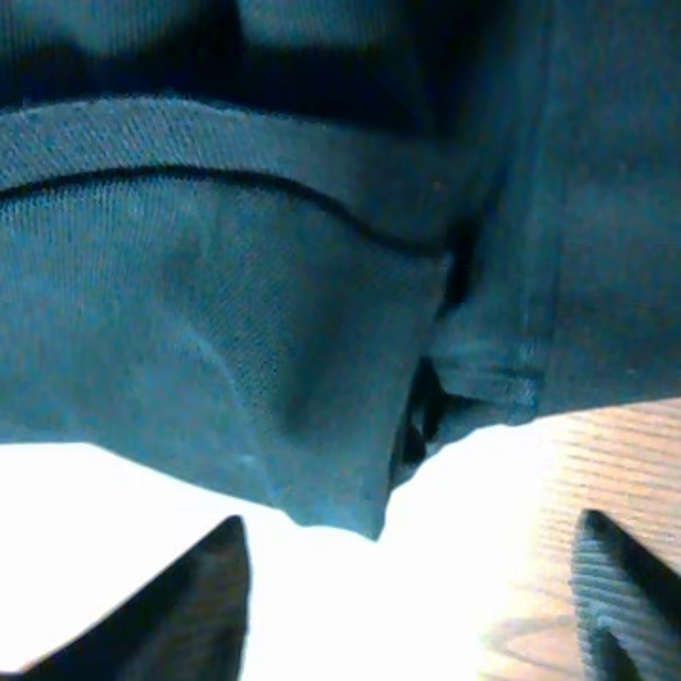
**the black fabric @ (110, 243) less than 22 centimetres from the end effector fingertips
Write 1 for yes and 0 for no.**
1

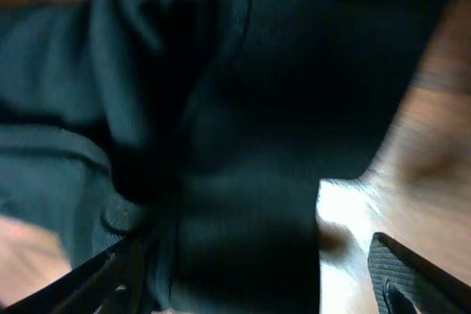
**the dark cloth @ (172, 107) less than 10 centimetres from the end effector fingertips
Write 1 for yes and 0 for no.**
1

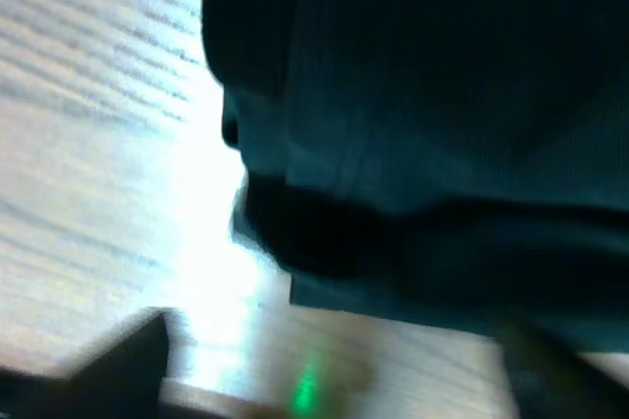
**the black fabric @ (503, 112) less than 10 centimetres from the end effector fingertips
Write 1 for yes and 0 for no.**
1

